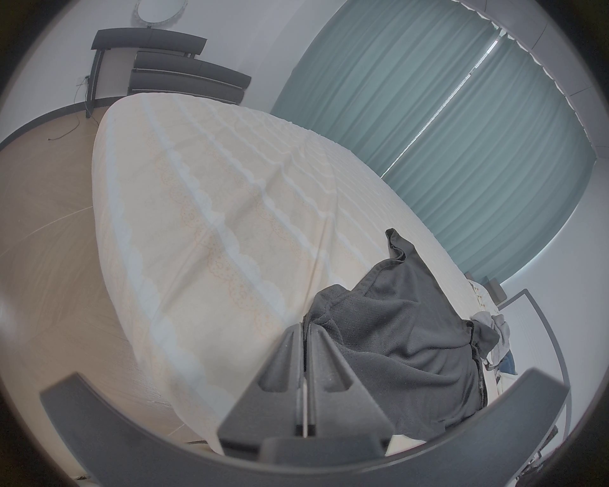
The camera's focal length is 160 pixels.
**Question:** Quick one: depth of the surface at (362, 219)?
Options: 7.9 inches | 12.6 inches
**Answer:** 12.6 inches

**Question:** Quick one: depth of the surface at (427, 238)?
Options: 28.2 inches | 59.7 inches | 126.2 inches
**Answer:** 28.2 inches

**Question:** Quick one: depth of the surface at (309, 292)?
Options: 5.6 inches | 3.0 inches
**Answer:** 5.6 inches

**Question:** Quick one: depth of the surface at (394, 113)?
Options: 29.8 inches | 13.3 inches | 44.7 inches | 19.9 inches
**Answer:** 44.7 inches

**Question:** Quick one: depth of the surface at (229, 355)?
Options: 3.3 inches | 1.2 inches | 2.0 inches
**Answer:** 3.3 inches

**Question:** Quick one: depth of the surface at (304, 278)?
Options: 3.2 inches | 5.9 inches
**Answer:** 5.9 inches

